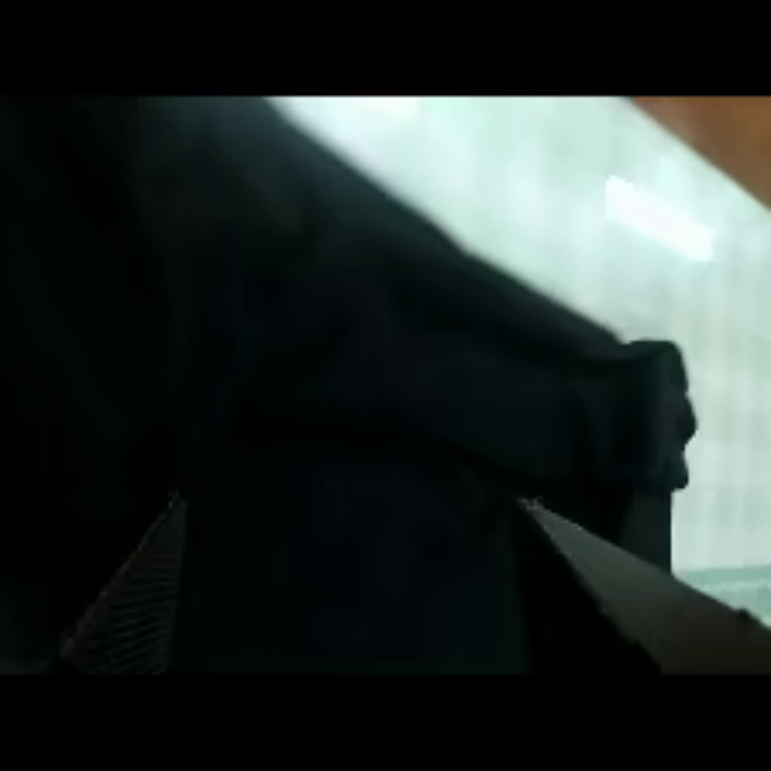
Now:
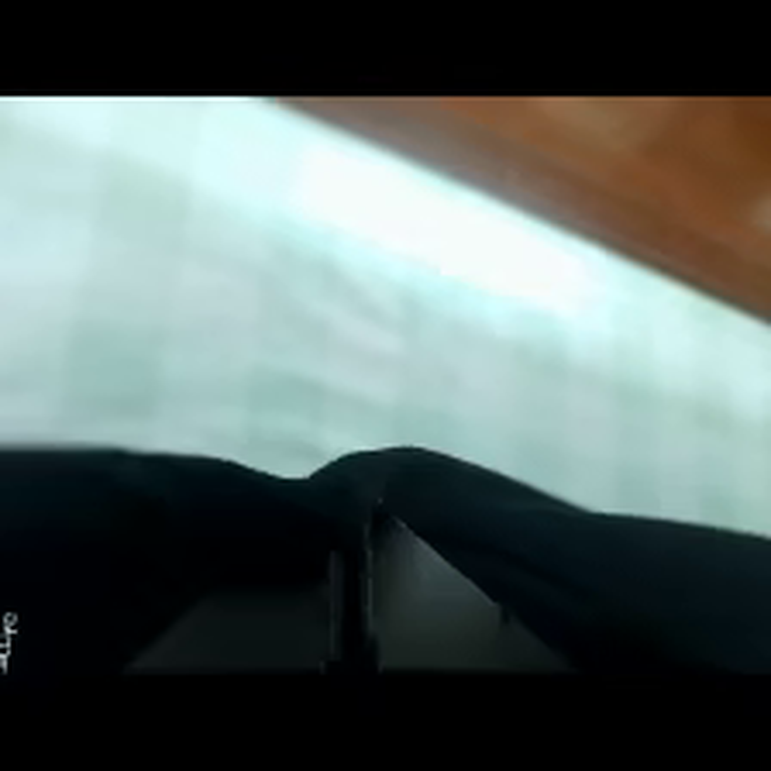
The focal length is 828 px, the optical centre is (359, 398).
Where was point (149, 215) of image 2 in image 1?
out of view
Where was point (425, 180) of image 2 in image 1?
out of view
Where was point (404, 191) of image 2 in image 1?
out of view
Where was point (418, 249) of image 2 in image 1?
out of view
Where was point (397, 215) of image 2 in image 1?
out of view
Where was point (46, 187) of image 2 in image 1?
out of view
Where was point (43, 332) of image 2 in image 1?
out of view
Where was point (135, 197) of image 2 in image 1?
out of view
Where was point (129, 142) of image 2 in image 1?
out of view
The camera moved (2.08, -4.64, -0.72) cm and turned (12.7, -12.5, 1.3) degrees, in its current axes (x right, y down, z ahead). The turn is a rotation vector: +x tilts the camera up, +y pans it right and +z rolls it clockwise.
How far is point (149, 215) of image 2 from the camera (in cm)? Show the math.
Match in image 1: out of view, so can't triangulate
Depth ≈ 35.5 cm
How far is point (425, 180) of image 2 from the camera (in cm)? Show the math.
Match in image 1: out of view, so can't triangulate
Depth ≈ 44.1 cm
